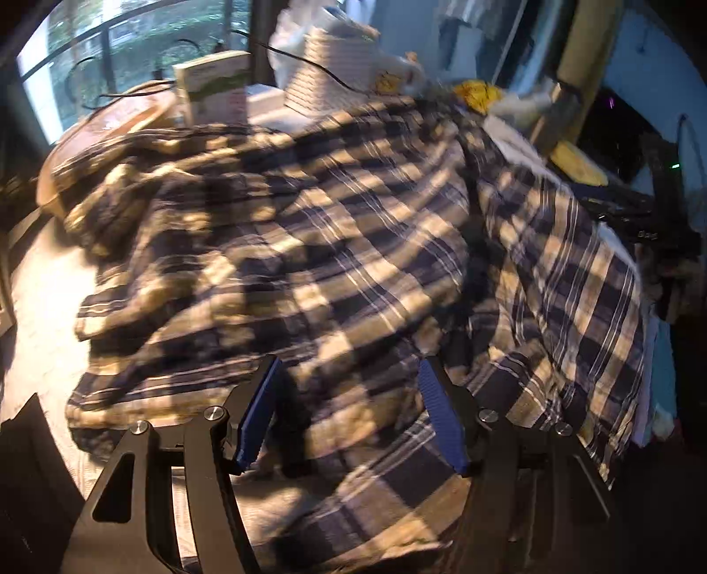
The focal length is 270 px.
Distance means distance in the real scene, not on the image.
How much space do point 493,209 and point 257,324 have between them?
7.27 inches

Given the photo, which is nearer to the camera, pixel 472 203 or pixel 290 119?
pixel 472 203

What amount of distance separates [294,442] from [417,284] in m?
0.095

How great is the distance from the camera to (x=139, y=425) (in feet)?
0.188

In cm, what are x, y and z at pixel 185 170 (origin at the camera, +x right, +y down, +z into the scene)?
(-11.0, -8.1, 14.2)

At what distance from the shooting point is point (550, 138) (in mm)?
317

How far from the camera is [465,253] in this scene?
0.149m

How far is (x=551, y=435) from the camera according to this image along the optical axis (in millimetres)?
58

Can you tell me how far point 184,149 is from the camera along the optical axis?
0.517 ft

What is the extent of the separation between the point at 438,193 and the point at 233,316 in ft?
0.500

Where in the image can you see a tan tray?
(110, 128)

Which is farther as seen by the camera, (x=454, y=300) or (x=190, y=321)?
(x=454, y=300)

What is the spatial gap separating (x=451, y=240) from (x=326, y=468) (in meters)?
0.138

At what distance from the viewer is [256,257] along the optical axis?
137 mm

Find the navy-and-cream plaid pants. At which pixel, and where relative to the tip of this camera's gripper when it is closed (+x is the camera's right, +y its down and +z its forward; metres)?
[318, 247], offset (-0.018, -0.060, 0.016)

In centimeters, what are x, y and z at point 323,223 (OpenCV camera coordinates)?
(-1.6, -4.0, 15.5)

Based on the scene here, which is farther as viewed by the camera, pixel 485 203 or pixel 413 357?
pixel 485 203

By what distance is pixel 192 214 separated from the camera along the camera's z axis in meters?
0.138

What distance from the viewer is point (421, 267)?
0.142 metres
